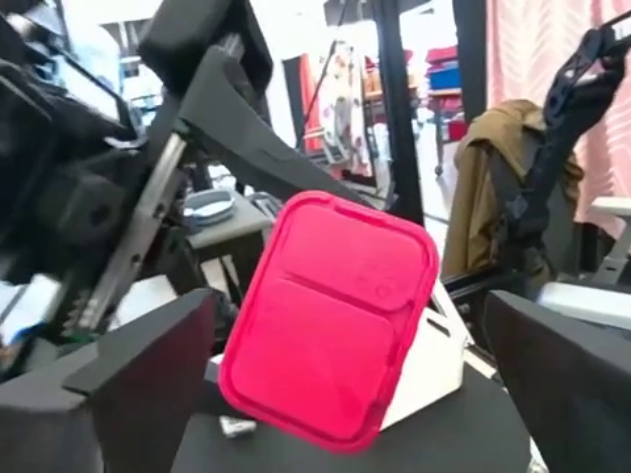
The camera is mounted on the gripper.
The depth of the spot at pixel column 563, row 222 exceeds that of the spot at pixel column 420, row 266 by 96.8 cm.
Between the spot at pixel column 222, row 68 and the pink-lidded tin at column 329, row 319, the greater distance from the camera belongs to the spot at pixel column 222, row 68.
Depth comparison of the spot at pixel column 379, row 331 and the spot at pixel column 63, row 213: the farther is the spot at pixel column 63, row 213.
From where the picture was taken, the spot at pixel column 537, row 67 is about 202.1 cm away.
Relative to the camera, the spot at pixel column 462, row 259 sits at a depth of 93.6 cm.
